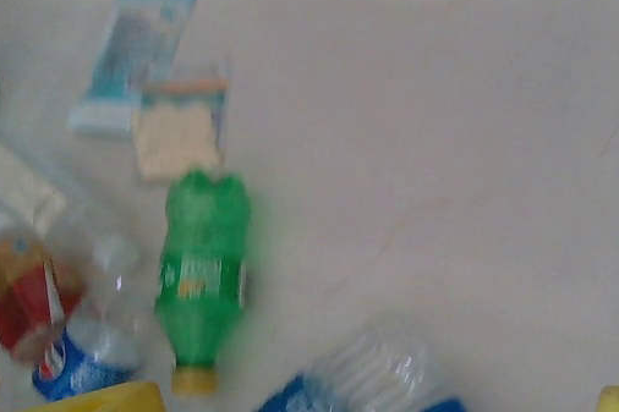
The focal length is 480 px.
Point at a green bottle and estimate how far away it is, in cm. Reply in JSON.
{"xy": [208, 210], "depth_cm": 33.7}
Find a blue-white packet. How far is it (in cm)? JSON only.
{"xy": [153, 10], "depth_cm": 46.9}
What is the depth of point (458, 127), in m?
0.367
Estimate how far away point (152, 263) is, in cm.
40.1
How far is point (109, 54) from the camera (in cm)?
46.5
